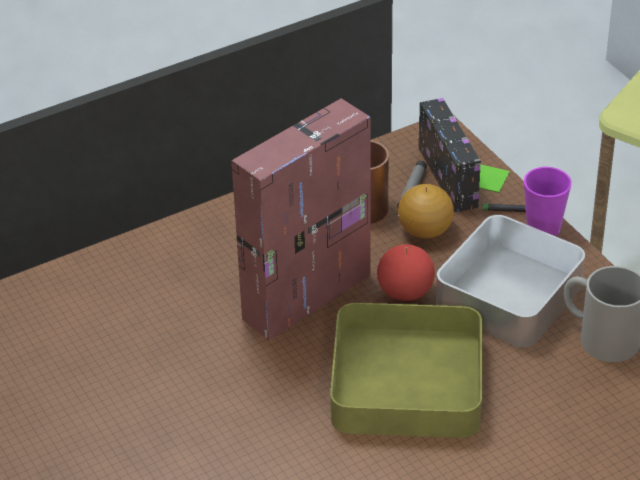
### Find the depth of the tile at column 492, row 178. No need to be exact. Say it as you would aloud.
Two hundred seventy centimetres

### Please estimate how far the pen at column 504, row 207 lies from the bin at column 511, row 278. No need to be exact. Say it as you would aloud.
Fifteen centimetres

### What is the Euclidean distance between the surface at column 535, row 383 and the surface at column 69, row 449? No need to be exact. Say it as you would aloud.
Sixty-three centimetres

### Measure how far the surface at column 470, row 342 and the surface at column 575, row 52 are from each other. No need to be exact. Say it as you would aloud.
Two hundred eighteen centimetres

### between the surface at column 628, row 256 and the surface at column 535, row 383 which is further from camera
The surface at column 628, row 256

